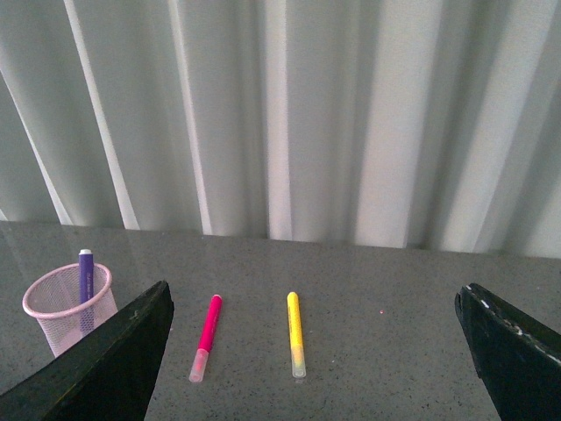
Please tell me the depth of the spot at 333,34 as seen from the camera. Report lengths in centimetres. 49.2 cm
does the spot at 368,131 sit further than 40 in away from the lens No
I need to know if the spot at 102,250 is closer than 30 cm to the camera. No
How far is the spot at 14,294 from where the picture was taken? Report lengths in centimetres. 53.5 cm
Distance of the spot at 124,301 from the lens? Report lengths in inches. 20.4 in
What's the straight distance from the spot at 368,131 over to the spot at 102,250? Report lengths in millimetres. 512 mm
